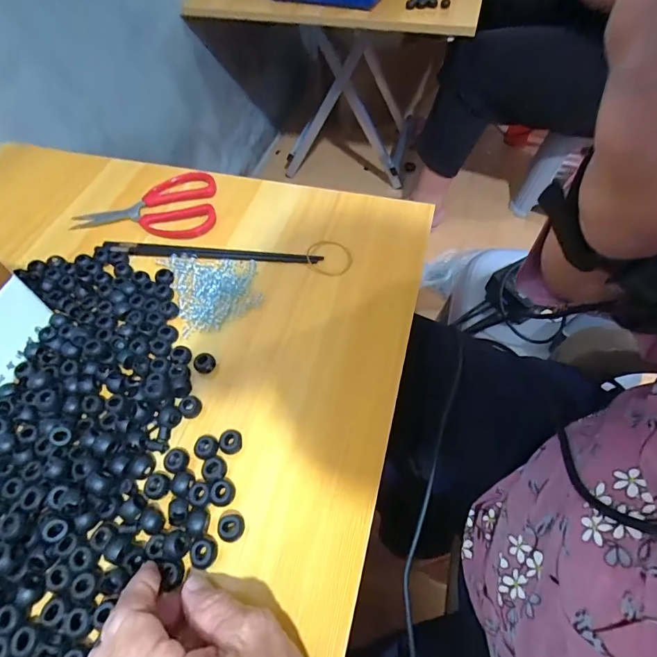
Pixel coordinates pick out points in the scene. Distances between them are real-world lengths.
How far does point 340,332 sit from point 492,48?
99.3cm

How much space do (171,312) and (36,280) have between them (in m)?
0.147

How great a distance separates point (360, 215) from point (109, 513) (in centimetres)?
36.0

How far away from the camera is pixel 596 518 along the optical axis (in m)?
0.232

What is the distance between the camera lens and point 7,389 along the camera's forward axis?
0.336 m

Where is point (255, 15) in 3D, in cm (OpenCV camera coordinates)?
(-15.2, -65.1, 84.7)

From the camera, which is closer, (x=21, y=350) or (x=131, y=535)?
(x=131, y=535)

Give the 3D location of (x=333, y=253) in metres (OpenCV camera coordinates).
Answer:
(0.005, -0.078, 0.423)

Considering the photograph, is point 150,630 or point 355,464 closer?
point 150,630

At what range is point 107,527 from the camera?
0.277 metres

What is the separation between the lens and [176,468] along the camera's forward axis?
11.79 inches

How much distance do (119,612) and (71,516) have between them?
9.1 centimetres

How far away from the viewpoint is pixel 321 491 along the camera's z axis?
11.65 inches

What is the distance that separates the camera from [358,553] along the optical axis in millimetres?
275

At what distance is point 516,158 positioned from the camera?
59.62 inches

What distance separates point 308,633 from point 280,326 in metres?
0.230

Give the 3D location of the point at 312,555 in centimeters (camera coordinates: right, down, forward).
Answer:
(-1.1, 15.3, 27.4)

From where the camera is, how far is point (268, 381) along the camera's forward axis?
0.347 metres

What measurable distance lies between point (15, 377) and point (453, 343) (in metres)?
0.410

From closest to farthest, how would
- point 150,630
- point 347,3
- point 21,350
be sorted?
point 150,630 → point 21,350 → point 347,3

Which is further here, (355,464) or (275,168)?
(275,168)

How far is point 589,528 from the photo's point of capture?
0.767 feet

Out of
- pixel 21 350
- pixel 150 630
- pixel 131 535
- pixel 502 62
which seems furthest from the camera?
pixel 502 62
